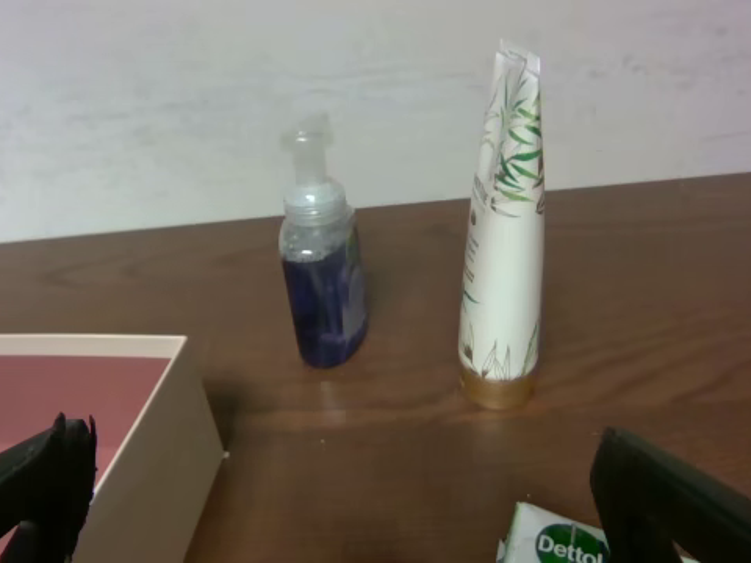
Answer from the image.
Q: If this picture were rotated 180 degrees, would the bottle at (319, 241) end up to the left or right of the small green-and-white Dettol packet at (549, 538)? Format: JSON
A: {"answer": "right"}
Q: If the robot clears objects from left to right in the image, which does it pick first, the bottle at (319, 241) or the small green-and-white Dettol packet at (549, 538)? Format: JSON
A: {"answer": "the bottle"}
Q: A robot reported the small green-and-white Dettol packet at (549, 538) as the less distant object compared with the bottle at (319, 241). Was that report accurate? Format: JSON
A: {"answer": "yes"}
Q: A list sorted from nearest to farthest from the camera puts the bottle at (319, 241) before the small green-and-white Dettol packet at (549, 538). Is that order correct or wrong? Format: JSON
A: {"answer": "wrong"}
